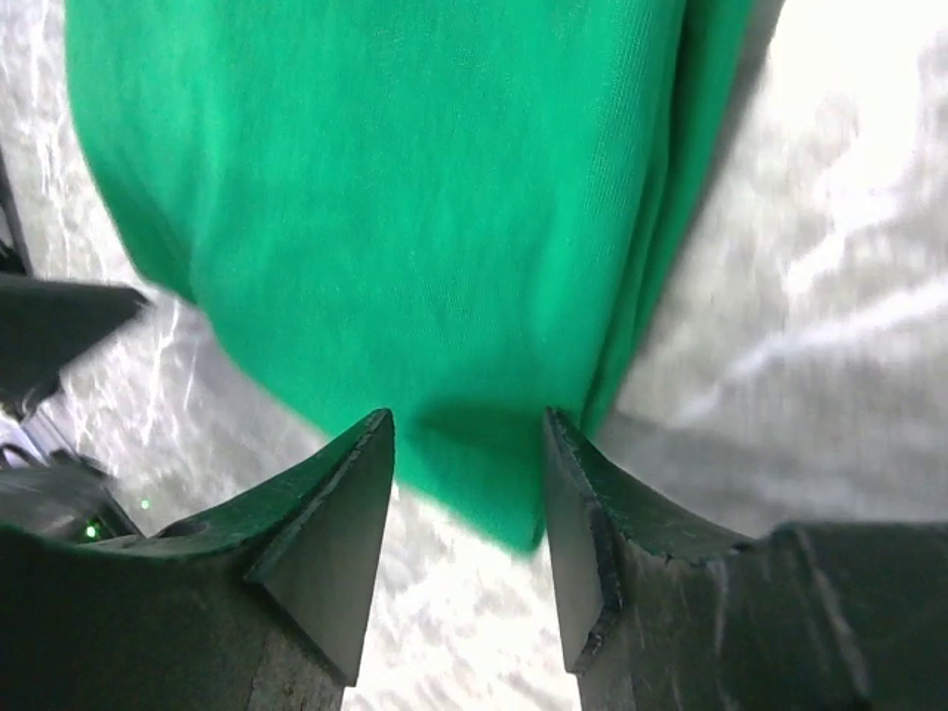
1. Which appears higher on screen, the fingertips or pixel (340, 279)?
pixel (340, 279)
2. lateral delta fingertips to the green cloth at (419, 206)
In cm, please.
1.1 centimetres left
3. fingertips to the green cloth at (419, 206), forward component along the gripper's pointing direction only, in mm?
38 millimetres
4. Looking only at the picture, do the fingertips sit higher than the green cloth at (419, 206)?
no
